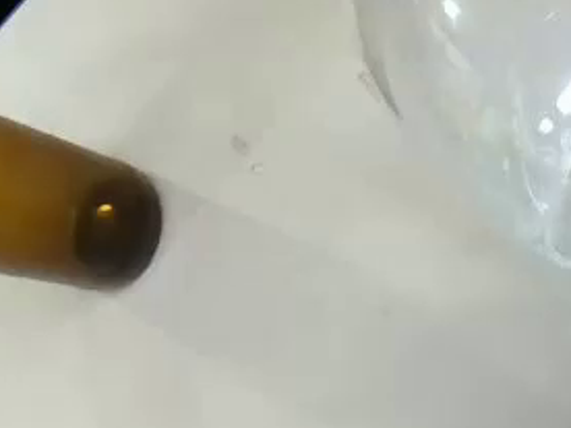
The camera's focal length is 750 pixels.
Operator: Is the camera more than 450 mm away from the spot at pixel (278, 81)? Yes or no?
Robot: No.
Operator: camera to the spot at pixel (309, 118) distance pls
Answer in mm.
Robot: 287 mm.
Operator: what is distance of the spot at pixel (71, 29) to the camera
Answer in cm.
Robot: 36.4 cm.
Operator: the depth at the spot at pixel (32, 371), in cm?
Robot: 33.1 cm.
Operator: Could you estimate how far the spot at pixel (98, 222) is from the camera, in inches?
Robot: 10.8 in.
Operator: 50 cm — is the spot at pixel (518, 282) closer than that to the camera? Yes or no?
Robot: Yes.
